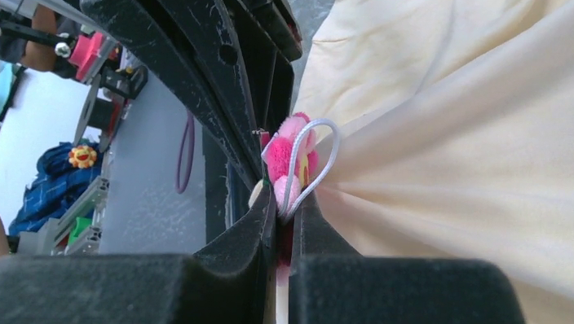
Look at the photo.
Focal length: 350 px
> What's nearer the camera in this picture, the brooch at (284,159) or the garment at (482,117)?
brooch
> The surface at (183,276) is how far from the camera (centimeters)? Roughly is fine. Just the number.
3
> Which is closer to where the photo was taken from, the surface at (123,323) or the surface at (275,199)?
surface at (123,323)
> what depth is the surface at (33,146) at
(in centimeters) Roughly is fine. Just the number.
223
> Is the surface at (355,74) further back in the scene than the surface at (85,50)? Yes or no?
No
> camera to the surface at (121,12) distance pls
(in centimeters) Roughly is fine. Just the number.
13
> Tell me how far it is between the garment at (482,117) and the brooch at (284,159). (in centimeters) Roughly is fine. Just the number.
18
